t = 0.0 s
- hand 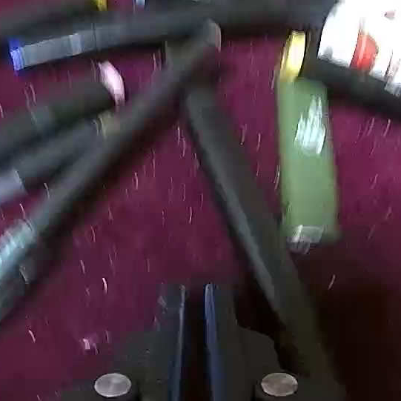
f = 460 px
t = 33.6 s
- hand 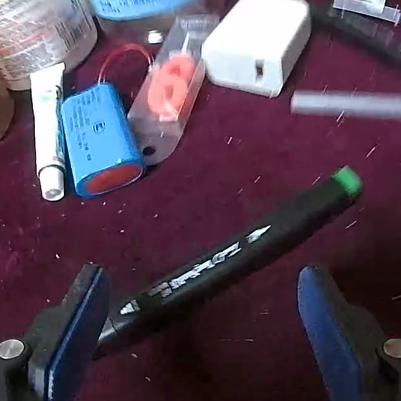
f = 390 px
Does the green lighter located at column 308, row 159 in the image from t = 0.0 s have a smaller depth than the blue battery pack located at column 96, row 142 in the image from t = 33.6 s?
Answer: yep
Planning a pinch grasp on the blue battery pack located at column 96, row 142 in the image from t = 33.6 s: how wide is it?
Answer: 3.5 centimeters
